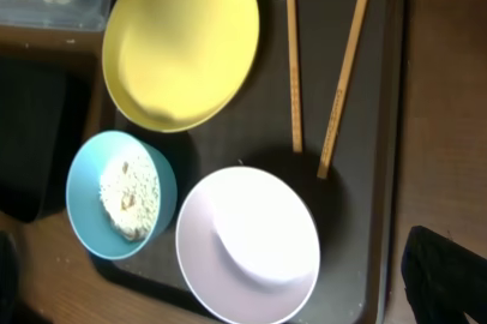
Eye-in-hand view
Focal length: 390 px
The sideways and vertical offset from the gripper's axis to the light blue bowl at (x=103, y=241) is 0.101 m to the left and 0.203 m down.
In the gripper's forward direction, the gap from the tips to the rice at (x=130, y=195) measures 0.259 m.
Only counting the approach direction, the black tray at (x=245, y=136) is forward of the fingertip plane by 0.244 m.
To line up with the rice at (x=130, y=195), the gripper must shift left.
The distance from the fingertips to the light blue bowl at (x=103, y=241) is 0.325 m.
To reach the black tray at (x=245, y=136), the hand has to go right.
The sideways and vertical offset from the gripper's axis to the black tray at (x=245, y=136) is 0.037 m to the right and 0.089 m down.
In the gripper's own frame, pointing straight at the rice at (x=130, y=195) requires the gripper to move down.
